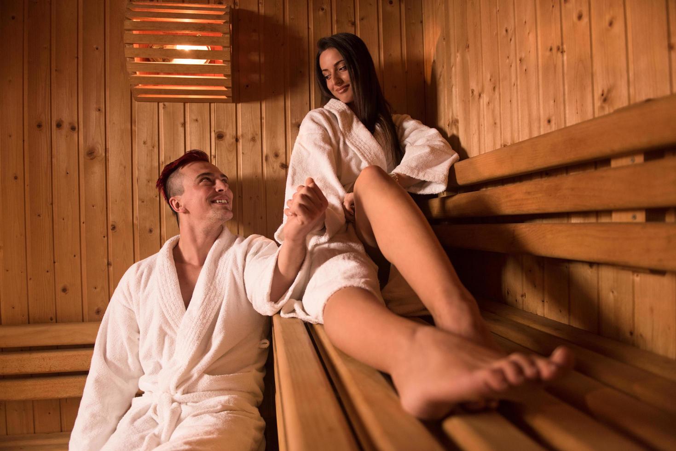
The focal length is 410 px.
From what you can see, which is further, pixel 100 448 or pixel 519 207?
pixel 100 448

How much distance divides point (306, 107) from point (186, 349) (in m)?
1.15

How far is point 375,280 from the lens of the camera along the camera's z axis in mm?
1023

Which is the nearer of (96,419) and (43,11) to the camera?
(96,419)

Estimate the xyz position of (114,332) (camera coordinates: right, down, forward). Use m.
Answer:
(-0.79, 0.38, 1.45)

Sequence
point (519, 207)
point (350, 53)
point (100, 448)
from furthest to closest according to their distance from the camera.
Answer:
1. point (350, 53)
2. point (100, 448)
3. point (519, 207)

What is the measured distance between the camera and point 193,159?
1659mm

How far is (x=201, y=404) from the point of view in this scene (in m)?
1.20

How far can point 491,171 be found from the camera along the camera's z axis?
1.20 metres

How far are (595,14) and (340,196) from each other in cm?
80

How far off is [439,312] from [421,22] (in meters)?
1.66

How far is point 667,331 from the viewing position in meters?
0.78

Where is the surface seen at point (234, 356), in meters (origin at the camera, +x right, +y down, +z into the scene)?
(-0.34, 0.43, 1.35)

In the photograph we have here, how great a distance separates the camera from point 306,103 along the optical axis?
1.88m

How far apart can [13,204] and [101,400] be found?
1.00m

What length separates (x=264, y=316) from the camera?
1.48 metres

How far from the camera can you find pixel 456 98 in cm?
165

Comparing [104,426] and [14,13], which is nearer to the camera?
[104,426]

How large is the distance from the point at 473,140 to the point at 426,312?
2.36ft

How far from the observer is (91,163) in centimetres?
181

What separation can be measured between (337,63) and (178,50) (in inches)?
26.2

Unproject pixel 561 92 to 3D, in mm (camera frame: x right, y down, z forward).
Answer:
(563, -336, 1034)

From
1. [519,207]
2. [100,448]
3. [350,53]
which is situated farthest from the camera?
[350,53]
